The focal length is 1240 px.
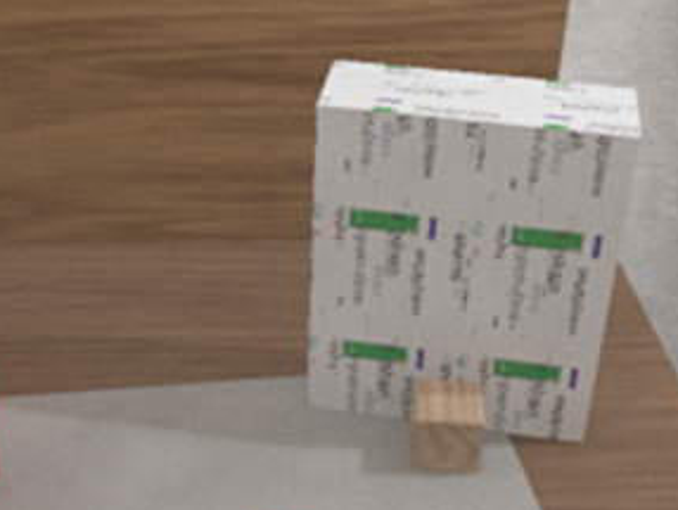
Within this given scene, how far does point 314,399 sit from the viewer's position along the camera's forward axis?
2.422ft

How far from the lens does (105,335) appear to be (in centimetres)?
79.7

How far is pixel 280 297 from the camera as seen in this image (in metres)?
0.84

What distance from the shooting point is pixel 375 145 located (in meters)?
0.65

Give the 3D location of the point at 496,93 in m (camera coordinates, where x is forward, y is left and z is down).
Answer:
(0.657, -0.083, -0.085)

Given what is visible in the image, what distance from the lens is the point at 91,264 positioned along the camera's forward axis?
869 millimetres

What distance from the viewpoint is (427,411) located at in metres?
0.68

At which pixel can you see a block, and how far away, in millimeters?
(446,425), 679 millimeters

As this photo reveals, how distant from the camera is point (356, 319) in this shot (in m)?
0.70

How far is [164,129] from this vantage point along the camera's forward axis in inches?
42.73
